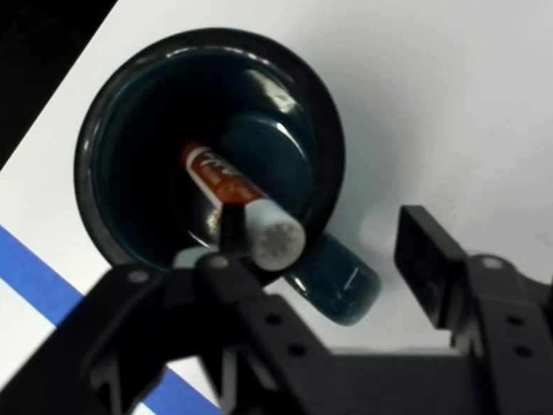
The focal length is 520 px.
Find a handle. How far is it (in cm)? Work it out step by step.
Pixel: (339, 283)
Edge pixels: (314, 307), (359, 257)
Size in the image = sqrt((359 - 314)**2 + (307 - 257)**2) = 67 px
True size ~ 2.5 cm
Distance from the camera = focal length * true size / size in the image = 520 * 2.5 / 67 = 19.4 cm
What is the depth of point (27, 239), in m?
0.30
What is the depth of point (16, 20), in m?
1.29
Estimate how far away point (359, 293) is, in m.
0.19
